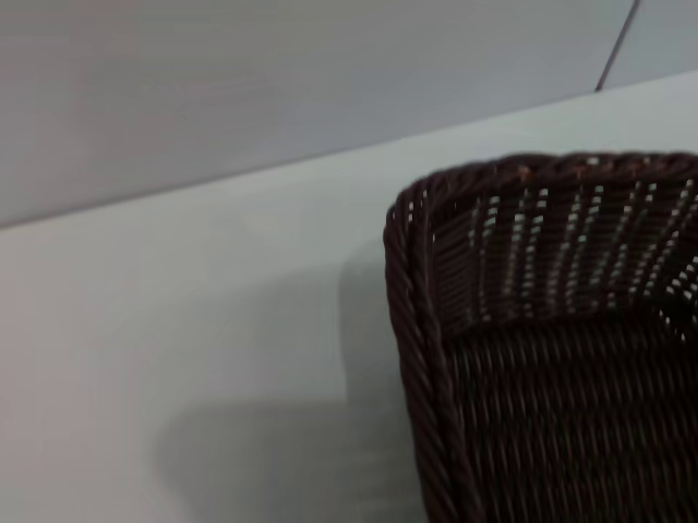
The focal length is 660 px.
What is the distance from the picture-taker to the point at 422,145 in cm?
54.4

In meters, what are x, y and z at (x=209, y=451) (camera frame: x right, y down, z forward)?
(-0.081, 0.115, 0.410)

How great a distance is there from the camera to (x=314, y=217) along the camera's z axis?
0.507 m

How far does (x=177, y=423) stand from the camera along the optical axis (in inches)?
16.48

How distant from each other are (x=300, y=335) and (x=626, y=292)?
0.228 metres

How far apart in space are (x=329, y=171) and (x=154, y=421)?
23.1cm

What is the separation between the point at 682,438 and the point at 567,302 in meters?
0.109

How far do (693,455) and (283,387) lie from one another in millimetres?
258

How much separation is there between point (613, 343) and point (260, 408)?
0.792ft

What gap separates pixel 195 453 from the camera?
40.8 centimetres

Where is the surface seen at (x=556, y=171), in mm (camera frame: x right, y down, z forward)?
(127, -55, 396)

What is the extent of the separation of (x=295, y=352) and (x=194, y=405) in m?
0.073

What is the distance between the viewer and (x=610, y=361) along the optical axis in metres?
0.447

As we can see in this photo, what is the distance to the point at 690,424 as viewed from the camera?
16.69 inches

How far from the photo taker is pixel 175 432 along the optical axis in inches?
16.37

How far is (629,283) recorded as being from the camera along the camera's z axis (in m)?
0.462

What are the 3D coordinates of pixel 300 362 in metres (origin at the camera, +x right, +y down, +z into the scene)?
(-0.028, 0.066, 0.444)

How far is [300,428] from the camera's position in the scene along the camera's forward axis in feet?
1.378
